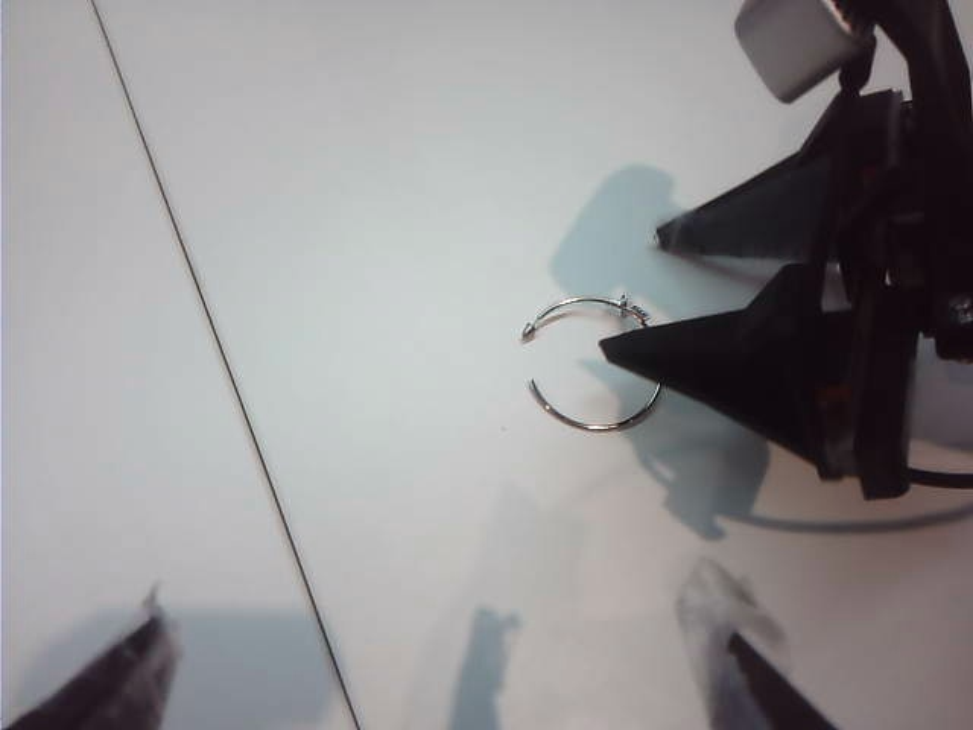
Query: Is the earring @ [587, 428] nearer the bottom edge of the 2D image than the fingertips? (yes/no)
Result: No.
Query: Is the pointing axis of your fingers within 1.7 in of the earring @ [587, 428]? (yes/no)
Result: no
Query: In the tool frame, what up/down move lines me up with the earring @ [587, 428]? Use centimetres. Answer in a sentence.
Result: The gripper's vertical error to the earring @ [587, 428], expressed in its own frame, is 6.4 cm down.
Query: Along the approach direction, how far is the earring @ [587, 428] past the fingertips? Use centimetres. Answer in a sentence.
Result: The earring @ [587, 428] lies ahead of the gripper tips, along the gripper axis, by 14.8 cm.
